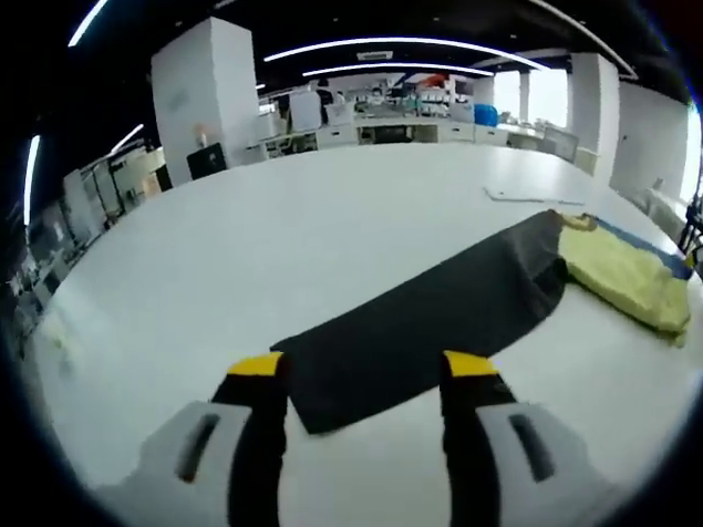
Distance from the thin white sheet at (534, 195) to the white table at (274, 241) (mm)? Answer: 523 mm
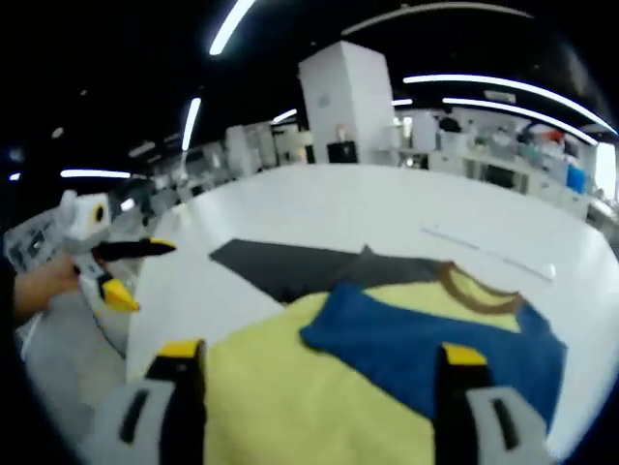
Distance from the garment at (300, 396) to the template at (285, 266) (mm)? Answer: 211 mm
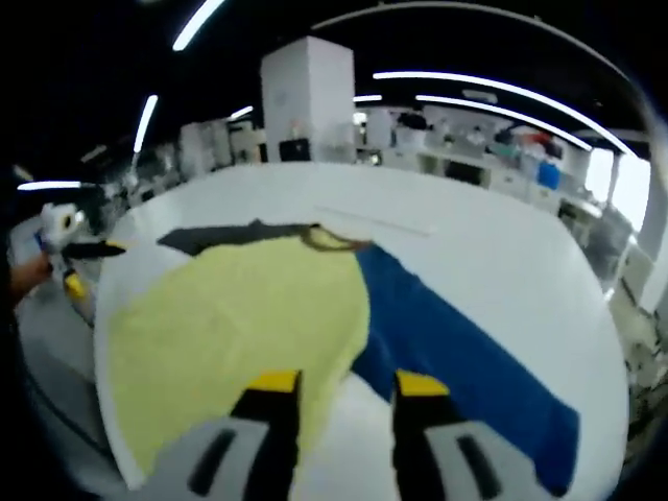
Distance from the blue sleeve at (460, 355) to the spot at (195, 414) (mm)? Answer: 255 mm
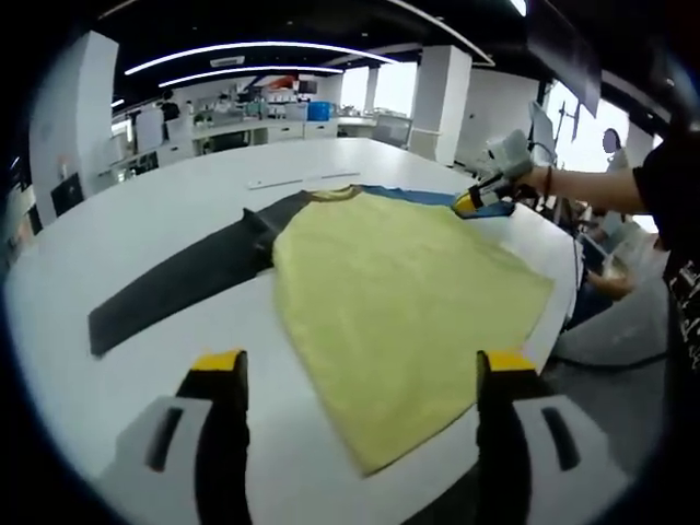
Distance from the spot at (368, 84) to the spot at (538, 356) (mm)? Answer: 7308 mm
